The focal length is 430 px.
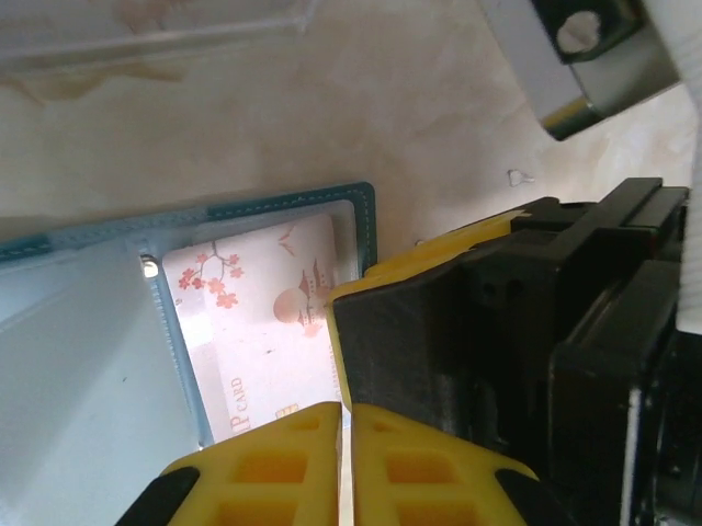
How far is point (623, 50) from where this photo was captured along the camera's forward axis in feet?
0.207

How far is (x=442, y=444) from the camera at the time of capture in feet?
0.234

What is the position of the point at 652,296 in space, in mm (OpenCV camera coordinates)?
(47, 5, 66)

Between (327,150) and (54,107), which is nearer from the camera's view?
(54,107)

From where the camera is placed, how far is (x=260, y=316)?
143 mm

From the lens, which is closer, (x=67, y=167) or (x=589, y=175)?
(x=67, y=167)

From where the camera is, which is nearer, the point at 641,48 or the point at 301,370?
the point at 641,48

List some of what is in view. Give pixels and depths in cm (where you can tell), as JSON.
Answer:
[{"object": "clear tray", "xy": [163, 38]}, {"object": "pale card", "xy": [259, 301], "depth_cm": 14.1}]

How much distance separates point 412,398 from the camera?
10.1 cm

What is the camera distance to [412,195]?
16.4 centimetres

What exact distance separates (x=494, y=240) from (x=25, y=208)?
12.0 cm

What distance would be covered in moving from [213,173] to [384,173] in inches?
2.36

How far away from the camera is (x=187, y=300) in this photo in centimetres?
13.1

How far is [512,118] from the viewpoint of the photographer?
0.172 meters

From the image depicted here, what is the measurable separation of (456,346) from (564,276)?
27 millimetres

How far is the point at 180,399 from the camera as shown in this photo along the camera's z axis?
0.141 m

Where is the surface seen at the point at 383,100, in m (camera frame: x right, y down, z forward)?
(0.013, -0.056, 0.146)

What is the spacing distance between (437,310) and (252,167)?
7.7 cm
